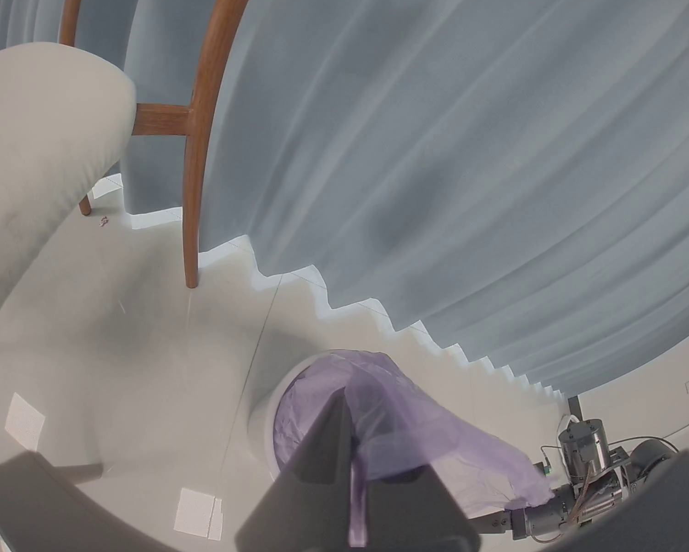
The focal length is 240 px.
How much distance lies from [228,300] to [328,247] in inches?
10.80

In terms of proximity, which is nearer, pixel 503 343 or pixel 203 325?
pixel 203 325

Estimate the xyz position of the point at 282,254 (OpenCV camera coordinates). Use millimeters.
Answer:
(-134, -47, 501)

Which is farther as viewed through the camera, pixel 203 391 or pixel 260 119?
pixel 203 391

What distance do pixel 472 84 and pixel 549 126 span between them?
0.459ft

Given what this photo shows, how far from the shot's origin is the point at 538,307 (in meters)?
0.612

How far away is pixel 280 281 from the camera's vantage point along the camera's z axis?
0.624 m

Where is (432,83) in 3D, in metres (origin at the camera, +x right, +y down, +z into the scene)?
(0.121, -0.268, 0.260)

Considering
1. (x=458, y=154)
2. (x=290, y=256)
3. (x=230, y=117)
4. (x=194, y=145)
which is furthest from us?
(x=290, y=256)

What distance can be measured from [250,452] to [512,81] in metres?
0.781

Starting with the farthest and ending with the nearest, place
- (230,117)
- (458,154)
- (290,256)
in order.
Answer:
(290,256)
(458,154)
(230,117)

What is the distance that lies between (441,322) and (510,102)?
64.1 cm

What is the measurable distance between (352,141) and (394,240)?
0.684ft

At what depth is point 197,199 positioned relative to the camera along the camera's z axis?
290 millimetres

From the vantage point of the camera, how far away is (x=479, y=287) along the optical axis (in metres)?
0.508

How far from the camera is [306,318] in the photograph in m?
0.610

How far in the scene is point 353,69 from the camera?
263 millimetres

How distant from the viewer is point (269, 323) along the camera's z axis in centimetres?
54.7

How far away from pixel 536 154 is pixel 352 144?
0.897 ft

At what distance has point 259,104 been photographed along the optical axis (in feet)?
0.968

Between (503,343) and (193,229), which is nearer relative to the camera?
(193,229)

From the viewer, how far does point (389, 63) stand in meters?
0.223

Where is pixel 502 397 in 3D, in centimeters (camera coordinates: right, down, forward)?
(71.5, 55.9, 88.0)
